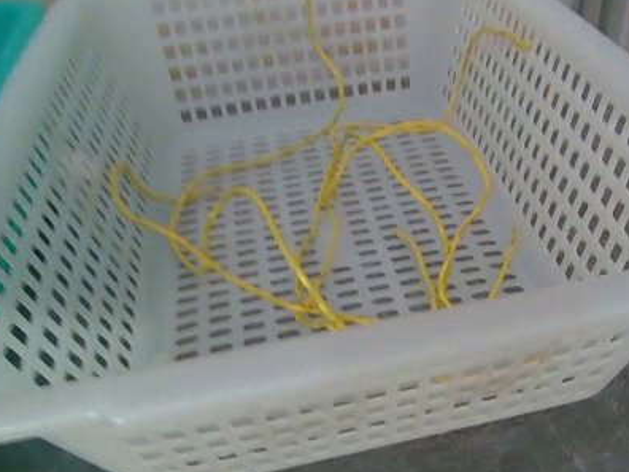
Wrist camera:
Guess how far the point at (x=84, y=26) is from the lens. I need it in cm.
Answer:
38.5
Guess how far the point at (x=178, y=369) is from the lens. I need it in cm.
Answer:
15.2
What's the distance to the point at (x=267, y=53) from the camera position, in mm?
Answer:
436
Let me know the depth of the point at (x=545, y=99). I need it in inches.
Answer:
12.0
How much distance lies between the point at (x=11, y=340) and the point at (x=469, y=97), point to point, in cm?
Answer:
29.7
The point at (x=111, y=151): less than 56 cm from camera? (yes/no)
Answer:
Yes.
